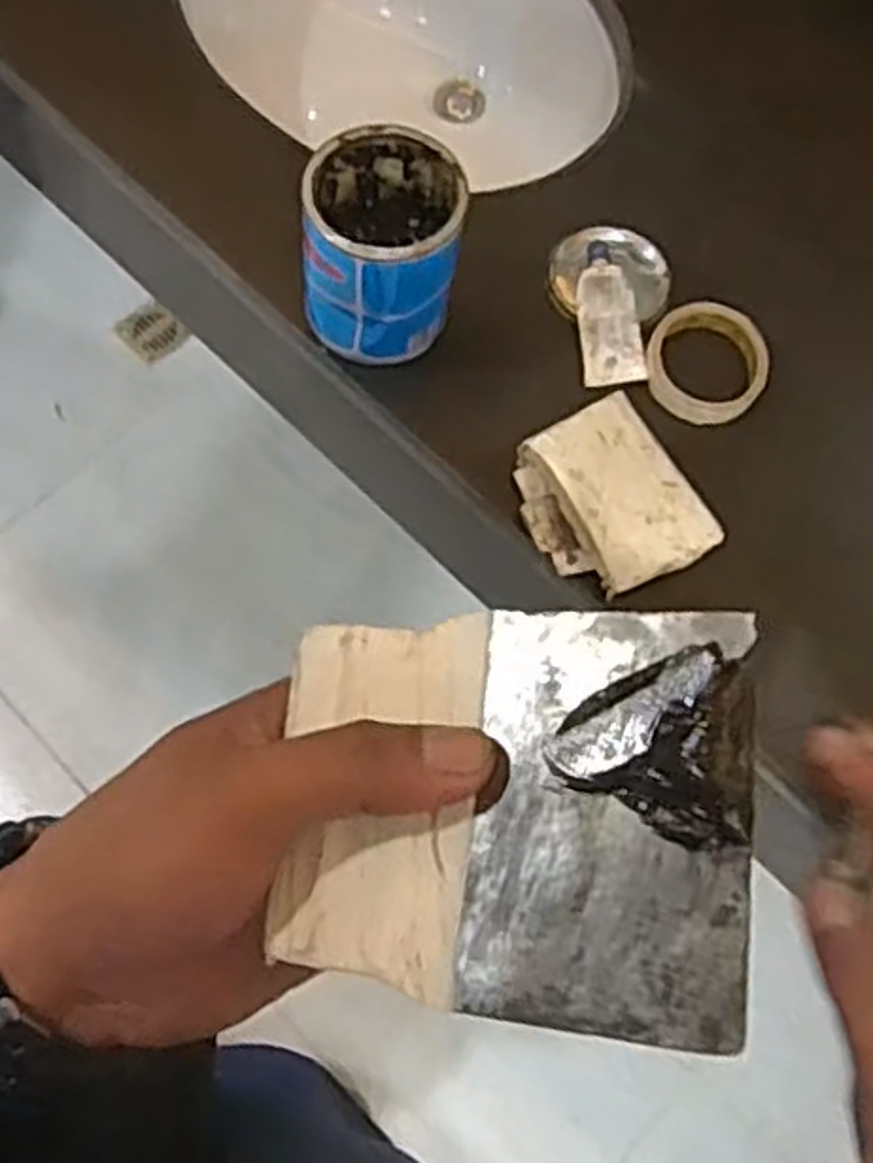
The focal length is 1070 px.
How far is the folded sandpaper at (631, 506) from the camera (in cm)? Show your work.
Edges: (553, 424), (665, 576)
Actual size across the view ≈ 13.2 cm
Size in pixels = √((665 − 553)² + (576 − 424)²) = 189 px
Distance from the camera = focal length × actual size / size in pixels = 1070 × 13.2 / 189 = 74.7 cm
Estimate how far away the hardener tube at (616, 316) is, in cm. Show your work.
Edges: (597, 259), (617, 386)
Actual size across the view ≈ 9.7 cm
Size in pixels = √((617 − 597)² + (386 − 259)²) = 129 px
Distance from the camera = focal length × actual size / size in pixels = 1070 × 9.7 / 129 = 80.5 cm
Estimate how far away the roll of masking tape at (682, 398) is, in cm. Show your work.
Edges: (708, 300), (708, 426)
Actual size across the view ≈ 9.3 cm
Size in pixels = 426 − 300 = 126 px
Distance from the camera = focal length × actual size / size in pixels = 1070 × 9.3 / 126 = 79.0 cm
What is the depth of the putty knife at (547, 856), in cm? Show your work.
Edges: (271, 891), (749, 888)
Actual size across the view ≈ 10.6 cm
Size in pixels = √((749 − 271)² + (891 − 888)²) = 478 px
Distance from the camera = focal length × actual size / size in pixels = 1070 × 10.6 / 478 = 23.7 cm
